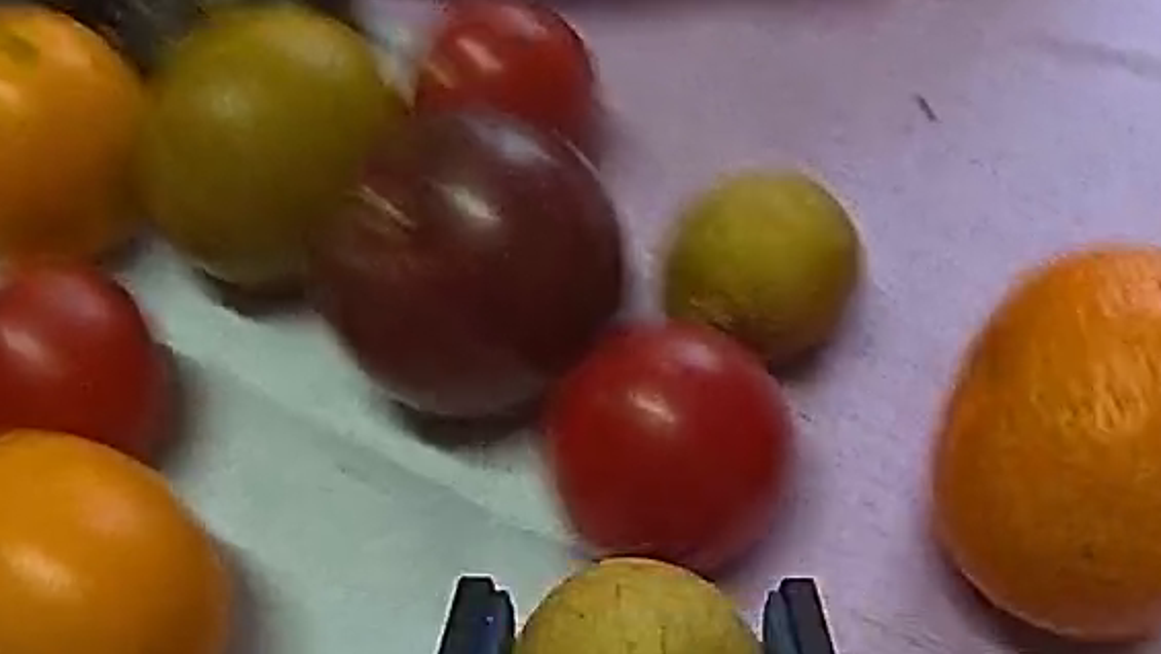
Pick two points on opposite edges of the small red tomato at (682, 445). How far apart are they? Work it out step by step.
Real span ≈ 2.8 cm
Endpoints: (545, 422), (789, 463)
Span in pixels = √((789 - 545)² + (463 - 422)²) = 247 px
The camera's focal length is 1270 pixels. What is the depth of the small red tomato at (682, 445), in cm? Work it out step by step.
Depth = focal length · real span / span in pixels = 1270 · 2.8 / 247 = 14.4 cm
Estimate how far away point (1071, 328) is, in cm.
13.2
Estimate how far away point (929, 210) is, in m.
0.191
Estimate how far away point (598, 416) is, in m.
0.141
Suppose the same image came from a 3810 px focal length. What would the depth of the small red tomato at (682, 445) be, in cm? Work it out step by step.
Depth = focal length · real span / span in pixels = 3810 · 2.8 / 247 = 43.2 cm
